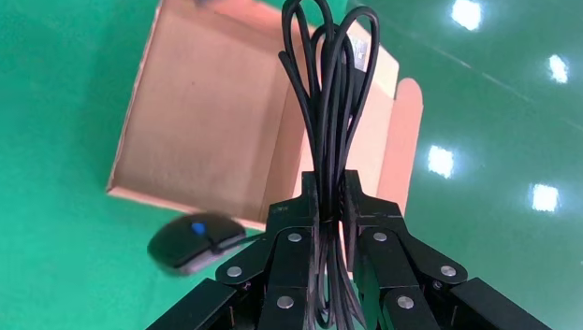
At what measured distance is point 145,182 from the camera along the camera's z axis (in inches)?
16.04

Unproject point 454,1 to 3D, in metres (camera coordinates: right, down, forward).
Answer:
(0.277, -0.279, 0.694)

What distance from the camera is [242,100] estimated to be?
18.23 inches

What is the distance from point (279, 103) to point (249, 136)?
5.7cm

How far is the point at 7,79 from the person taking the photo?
367 millimetres

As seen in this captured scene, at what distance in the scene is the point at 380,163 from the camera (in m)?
0.569

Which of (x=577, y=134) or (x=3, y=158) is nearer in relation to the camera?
(x=3, y=158)

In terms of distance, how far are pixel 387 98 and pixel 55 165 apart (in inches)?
16.30

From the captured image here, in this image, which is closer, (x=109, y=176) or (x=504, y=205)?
(x=109, y=176)

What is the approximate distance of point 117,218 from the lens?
0.398 meters

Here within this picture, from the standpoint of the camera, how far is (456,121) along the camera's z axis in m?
0.677

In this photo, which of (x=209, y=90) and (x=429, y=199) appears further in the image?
(x=429, y=199)

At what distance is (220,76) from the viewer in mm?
452

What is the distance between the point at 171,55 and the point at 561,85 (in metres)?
0.802

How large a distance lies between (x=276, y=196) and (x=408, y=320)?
0.374 metres

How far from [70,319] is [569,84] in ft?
3.216

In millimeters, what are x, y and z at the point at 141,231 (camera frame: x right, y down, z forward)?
(-148, 66, 407)

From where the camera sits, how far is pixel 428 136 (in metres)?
0.640

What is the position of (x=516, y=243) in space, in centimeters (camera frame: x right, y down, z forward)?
(41.7, 14.6, 73.3)

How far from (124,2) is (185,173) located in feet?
0.593

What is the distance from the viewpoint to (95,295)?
0.384 metres
